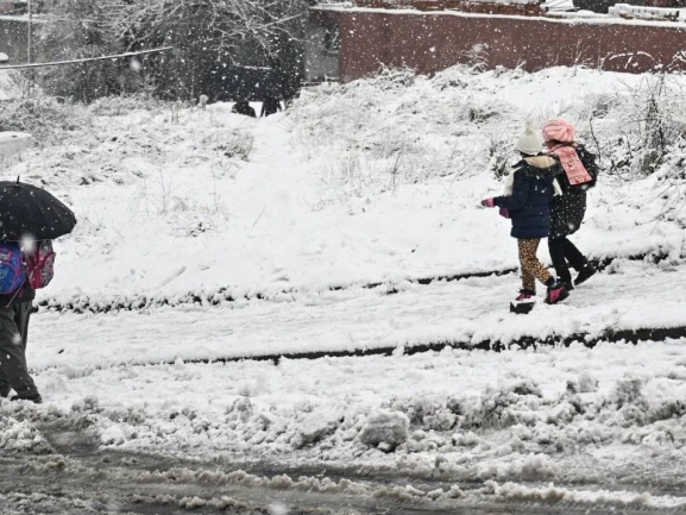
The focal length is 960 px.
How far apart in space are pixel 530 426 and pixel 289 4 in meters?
26.3

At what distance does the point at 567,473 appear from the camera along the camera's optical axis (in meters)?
4.67

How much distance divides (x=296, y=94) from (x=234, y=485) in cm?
2589

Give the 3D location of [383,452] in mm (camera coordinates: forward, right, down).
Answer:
(5302, 222, 1072)

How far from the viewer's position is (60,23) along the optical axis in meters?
35.0

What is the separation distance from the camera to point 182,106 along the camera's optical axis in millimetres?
22125

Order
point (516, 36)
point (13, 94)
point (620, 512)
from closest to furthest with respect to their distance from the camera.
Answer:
point (620, 512) < point (516, 36) < point (13, 94)

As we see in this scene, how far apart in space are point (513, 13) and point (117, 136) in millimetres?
13993

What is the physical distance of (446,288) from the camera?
30.4 feet

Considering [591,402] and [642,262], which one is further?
[642,262]

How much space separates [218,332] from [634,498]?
5512mm

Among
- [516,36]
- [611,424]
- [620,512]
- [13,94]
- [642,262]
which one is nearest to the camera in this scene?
[620,512]

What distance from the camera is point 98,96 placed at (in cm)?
3348

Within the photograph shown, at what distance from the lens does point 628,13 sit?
86.3 ft

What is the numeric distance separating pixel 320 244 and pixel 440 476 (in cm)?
617

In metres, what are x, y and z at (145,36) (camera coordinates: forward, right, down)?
(30.78, -6.33, -7.09)

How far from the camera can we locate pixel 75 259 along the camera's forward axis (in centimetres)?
1188

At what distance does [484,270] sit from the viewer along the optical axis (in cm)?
948

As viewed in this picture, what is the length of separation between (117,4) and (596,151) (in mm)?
23446

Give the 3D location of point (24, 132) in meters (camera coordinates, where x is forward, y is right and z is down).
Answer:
(22.06, -7.34, -2.88)

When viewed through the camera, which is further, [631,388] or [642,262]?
[642,262]

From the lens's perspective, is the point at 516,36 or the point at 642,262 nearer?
the point at 642,262

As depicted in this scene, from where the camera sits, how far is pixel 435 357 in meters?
7.44
